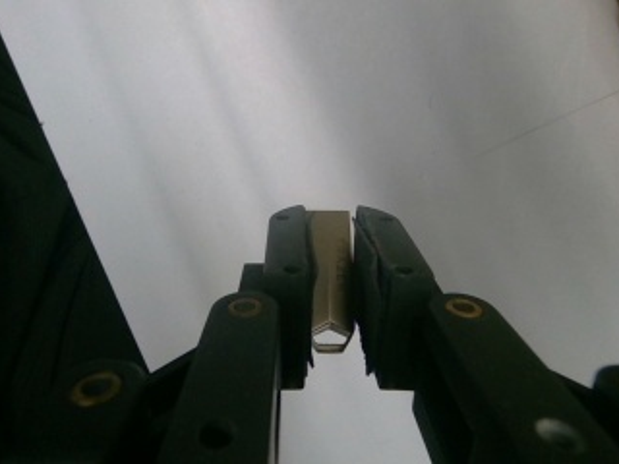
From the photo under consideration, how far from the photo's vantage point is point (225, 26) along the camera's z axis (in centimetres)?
22.6

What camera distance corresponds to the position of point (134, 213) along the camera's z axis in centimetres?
23.3

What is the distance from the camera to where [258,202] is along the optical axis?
8.94 inches

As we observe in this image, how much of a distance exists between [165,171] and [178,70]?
56mm

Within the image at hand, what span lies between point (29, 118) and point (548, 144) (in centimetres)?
35.1

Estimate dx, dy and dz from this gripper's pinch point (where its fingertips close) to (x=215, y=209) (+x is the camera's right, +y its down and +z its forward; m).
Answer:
(-0.057, -0.019, 0.117)

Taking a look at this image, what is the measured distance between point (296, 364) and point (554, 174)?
19.1 cm

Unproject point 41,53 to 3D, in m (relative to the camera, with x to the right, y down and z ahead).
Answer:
(-0.154, -0.103, 0.235)

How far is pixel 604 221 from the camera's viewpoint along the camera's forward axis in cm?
21.0

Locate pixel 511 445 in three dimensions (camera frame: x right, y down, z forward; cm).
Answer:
(2.2, 2.4, 4.7)

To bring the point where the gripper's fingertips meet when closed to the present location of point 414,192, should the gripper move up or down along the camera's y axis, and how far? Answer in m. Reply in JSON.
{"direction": "up", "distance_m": 0.027}

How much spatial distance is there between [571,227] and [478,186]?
4.9 centimetres

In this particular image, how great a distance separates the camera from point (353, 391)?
225mm

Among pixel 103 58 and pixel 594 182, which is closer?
pixel 594 182

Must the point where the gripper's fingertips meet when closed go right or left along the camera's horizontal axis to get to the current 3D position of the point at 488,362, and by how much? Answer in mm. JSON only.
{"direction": "right", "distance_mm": 19}

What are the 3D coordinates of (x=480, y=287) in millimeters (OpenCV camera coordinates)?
(87, 28, 217)

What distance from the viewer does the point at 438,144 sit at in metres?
0.217

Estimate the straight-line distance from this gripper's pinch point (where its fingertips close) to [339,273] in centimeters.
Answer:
2.0

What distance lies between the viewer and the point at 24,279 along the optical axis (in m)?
0.308

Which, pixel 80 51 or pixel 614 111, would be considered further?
pixel 80 51

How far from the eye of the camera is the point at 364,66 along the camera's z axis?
220mm

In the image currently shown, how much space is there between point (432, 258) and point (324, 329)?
0.146 m

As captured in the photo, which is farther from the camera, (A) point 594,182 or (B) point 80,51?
(B) point 80,51

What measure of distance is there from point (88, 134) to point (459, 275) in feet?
0.714

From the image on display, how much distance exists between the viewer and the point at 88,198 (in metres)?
0.235
